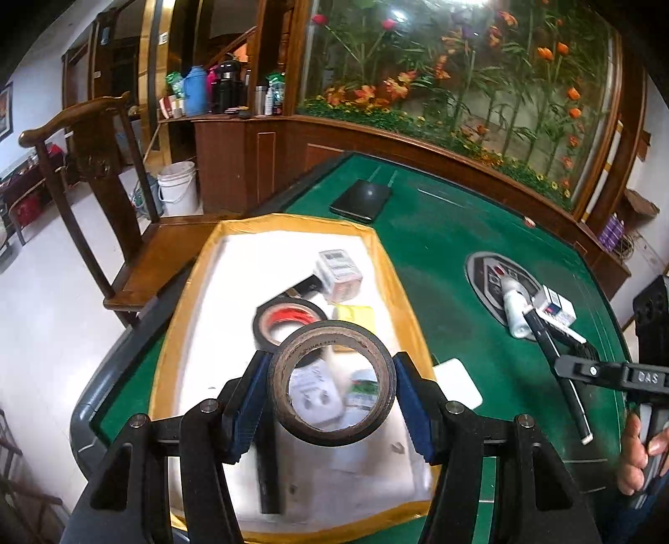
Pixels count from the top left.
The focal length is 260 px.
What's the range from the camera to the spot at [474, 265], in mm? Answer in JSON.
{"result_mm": 361}
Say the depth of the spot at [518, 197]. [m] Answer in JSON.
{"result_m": 1.04}
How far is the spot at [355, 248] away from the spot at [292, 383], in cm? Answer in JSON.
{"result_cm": 19}
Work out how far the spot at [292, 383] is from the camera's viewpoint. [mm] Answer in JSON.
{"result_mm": 171}
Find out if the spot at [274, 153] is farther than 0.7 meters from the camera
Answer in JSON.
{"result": true}
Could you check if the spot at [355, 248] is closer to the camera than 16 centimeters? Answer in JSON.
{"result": false}
